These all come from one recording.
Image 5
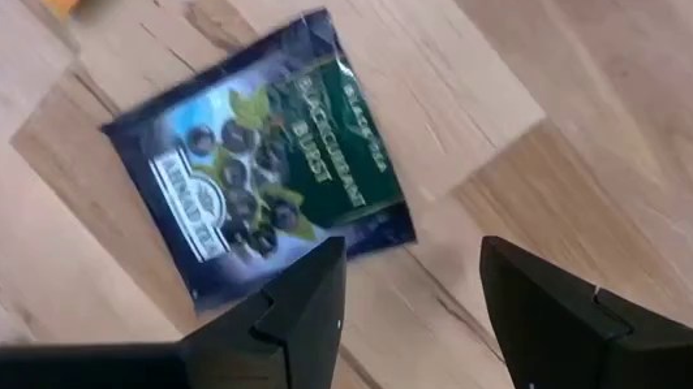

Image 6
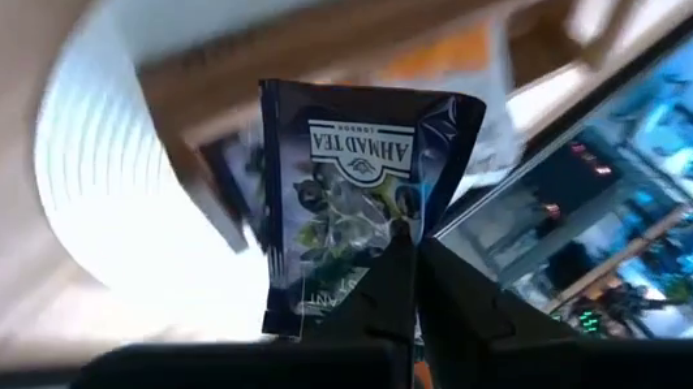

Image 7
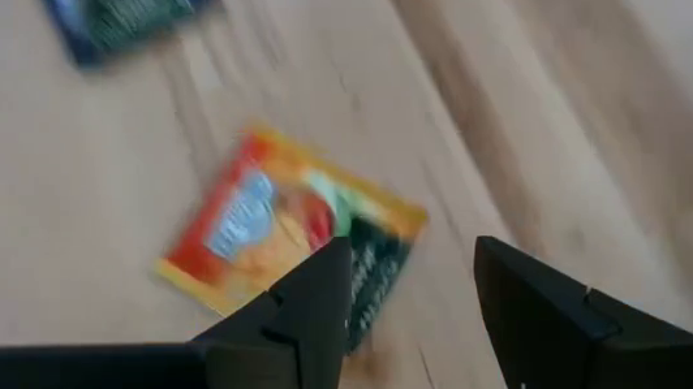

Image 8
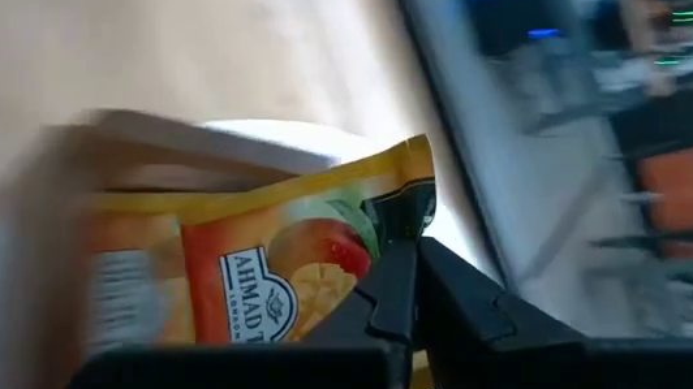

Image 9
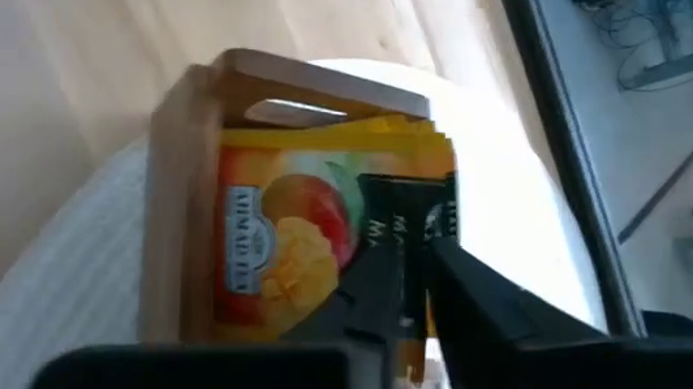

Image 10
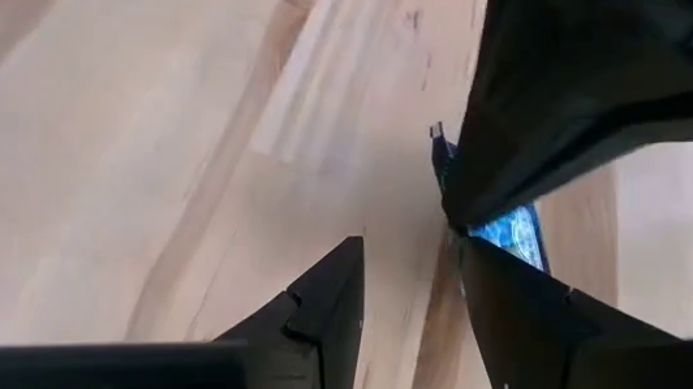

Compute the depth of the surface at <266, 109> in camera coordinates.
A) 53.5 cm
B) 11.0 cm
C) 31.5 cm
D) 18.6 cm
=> D
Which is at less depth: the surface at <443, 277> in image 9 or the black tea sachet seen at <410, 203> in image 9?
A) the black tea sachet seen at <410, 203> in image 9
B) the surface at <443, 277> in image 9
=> B
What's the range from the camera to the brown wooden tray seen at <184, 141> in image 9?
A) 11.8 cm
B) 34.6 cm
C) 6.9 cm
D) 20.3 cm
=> A
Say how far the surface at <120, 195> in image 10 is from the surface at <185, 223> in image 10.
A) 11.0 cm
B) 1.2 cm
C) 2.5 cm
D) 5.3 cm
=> C
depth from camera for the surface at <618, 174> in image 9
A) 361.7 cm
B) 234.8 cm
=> B
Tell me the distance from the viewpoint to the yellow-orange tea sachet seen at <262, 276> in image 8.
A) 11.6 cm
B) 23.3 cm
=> A
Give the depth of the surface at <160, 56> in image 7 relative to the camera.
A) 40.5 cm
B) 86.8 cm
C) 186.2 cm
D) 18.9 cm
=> D
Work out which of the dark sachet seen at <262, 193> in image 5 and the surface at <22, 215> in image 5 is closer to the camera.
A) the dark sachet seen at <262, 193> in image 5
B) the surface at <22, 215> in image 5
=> A
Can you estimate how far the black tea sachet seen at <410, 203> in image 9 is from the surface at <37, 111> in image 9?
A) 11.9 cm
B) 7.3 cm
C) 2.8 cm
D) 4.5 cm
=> A
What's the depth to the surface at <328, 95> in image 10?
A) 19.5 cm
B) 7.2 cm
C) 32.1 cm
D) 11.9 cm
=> A
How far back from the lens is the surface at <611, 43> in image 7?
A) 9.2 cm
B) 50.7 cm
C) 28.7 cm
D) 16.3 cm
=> D
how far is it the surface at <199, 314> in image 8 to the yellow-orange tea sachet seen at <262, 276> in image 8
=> 1.9 cm
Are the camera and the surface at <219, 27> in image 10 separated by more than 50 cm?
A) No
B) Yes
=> A
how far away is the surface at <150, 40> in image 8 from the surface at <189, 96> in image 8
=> 2.6 cm
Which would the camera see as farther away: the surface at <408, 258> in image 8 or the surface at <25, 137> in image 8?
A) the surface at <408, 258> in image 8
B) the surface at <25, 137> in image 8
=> B
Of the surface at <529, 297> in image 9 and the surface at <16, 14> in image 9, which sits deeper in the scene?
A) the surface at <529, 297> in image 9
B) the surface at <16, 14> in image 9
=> B
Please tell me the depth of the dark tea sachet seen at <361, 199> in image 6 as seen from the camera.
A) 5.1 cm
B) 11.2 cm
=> B
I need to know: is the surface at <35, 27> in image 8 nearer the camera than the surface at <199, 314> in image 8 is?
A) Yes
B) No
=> B
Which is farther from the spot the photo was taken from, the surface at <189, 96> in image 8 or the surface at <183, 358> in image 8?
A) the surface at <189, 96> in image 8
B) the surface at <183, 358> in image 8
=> A
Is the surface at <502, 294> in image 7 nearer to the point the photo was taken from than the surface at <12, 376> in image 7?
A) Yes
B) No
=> B
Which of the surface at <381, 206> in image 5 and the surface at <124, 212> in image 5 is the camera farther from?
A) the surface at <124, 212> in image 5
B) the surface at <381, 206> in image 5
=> A
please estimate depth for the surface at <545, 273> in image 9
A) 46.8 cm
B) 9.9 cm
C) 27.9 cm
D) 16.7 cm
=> C
